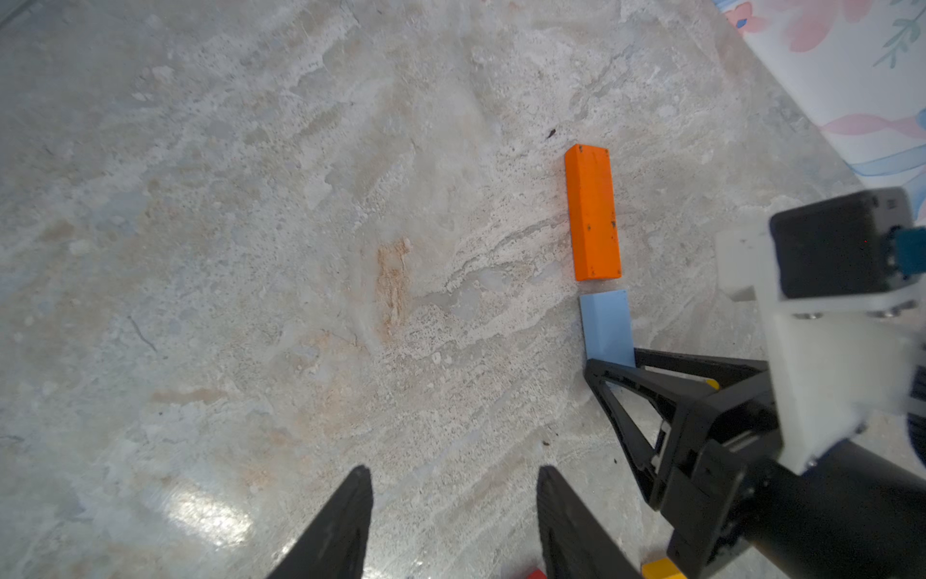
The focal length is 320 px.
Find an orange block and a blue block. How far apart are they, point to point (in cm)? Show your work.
Orange block: pixel (592, 213), depth ≈ 22.2 cm
Blue block: pixel (606, 326), depth ≈ 21.6 cm
Gap in the image plane ≈ 7.2 cm
Depth gap = 22.2 − 21.6 = 0.6 cm
Total distance = √(gap in the image plane² + depth gap²) = √(7.2² + 0.6²) = 7.2 cm
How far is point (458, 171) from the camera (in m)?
0.208
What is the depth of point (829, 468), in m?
0.119
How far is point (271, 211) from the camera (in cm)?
17.1
